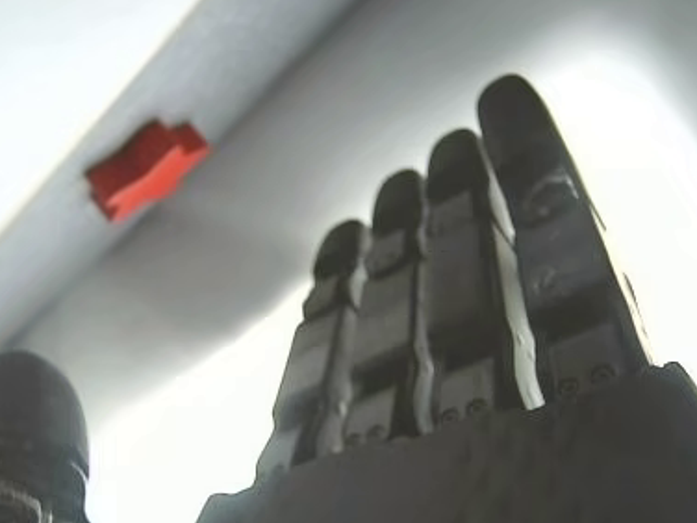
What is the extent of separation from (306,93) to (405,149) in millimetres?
62

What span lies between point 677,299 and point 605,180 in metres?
0.078

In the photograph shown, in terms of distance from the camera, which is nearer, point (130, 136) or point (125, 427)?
point (130, 136)

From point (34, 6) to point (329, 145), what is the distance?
216 mm

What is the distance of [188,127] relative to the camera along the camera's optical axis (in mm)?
297

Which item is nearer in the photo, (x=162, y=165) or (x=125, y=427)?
(x=162, y=165)

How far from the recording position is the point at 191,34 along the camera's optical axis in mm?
227

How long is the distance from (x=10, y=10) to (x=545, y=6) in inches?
9.95

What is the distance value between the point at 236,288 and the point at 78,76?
22.7 cm

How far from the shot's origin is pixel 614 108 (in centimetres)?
32.0

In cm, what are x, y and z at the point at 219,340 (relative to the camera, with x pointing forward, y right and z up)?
(41.6, -8.9, -5.4)

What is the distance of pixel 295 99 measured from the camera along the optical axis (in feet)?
1.150

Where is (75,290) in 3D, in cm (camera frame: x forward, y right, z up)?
(42.5, -19.1, -2.0)

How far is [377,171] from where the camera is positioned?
0.348 m

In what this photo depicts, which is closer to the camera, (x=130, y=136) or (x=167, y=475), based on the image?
(x=130, y=136)

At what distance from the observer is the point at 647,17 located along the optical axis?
0.308m

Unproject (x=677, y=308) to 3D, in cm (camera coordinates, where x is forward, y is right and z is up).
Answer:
(33.9, 18.1, -2.6)

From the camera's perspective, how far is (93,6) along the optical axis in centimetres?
16.1

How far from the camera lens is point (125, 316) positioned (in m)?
0.424

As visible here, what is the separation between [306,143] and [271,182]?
32 millimetres

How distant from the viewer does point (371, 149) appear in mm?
346
